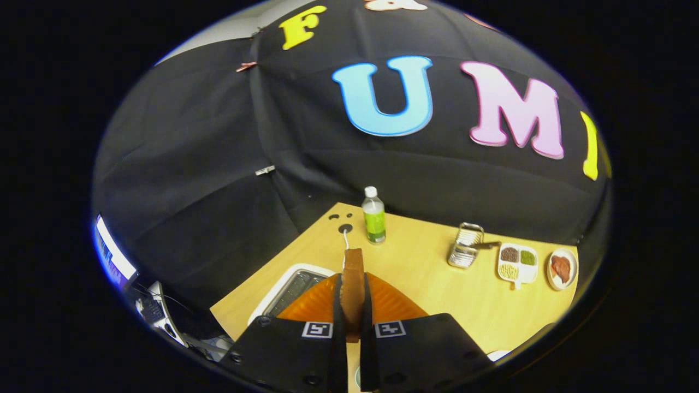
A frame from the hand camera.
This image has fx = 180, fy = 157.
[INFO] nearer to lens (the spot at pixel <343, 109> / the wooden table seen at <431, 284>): The wooden table seen at <431, 284>
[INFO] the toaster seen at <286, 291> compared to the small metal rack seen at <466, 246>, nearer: The toaster
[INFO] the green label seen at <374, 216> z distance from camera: 0.51 m
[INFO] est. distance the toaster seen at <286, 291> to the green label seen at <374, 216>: 0.33 m
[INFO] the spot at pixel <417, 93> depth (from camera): 0.41 m
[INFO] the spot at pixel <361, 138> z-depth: 0.62 m
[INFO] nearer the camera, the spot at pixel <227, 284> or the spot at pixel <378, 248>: The spot at pixel <378, 248>
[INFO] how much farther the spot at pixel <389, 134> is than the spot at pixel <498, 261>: 0.16 m
